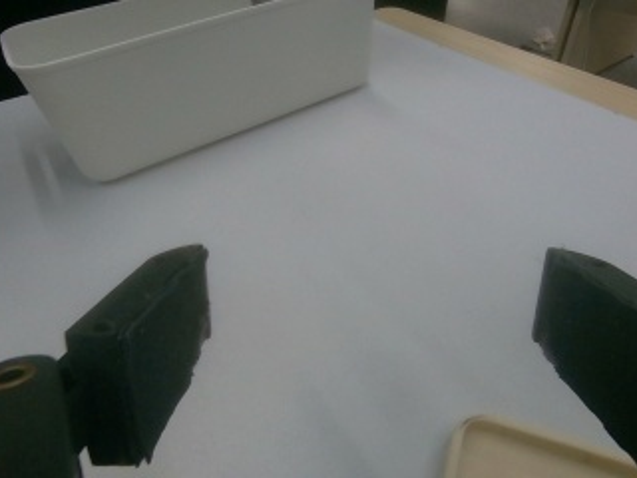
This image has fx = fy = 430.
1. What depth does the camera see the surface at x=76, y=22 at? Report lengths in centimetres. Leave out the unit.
36.1
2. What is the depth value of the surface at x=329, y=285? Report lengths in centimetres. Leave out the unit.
24.5
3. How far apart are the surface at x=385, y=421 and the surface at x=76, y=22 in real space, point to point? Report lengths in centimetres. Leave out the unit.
38.6
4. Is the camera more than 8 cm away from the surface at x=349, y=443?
yep
